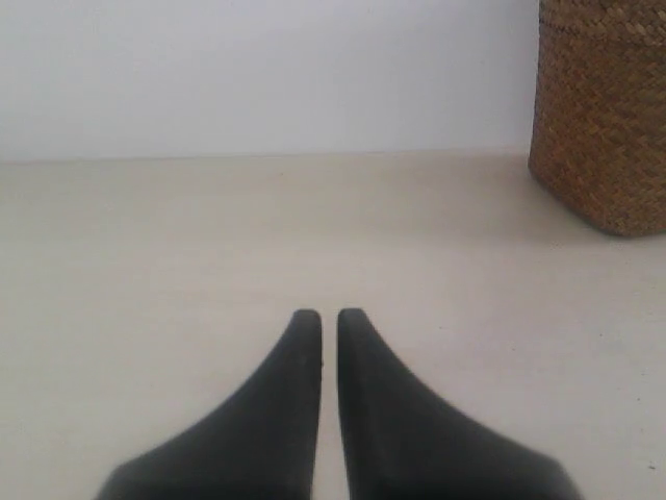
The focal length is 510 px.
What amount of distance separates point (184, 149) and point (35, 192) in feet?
0.61

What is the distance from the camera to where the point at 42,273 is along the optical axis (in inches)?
18.80

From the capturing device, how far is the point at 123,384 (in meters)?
0.36

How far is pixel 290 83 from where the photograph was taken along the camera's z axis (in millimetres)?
643

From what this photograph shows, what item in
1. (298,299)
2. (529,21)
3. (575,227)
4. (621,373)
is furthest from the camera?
(529,21)

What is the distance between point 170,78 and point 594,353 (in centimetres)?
54.8

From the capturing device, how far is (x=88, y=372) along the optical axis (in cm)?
36.8

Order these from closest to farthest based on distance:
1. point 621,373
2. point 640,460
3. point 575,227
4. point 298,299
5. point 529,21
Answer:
point 640,460 → point 621,373 → point 298,299 → point 575,227 → point 529,21

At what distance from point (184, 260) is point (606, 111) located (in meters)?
0.40

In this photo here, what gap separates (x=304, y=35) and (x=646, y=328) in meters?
0.46

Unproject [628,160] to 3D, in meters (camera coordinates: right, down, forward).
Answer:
(0.258, -0.057, 0.450)

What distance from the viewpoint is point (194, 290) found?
445 mm

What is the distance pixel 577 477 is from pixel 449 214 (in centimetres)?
29.6

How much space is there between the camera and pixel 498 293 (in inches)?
16.73

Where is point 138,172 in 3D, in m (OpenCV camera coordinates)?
(-0.248, -0.070, 0.664)

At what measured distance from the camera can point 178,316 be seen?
41.6 cm

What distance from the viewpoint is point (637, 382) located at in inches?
13.37

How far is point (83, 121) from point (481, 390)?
1.946 feet

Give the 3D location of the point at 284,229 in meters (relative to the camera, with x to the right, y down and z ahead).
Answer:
(-0.048, 0.003, 0.527)

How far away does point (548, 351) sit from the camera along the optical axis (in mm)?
367

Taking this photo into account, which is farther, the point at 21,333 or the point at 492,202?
the point at 492,202

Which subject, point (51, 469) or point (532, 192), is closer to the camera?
point (51, 469)
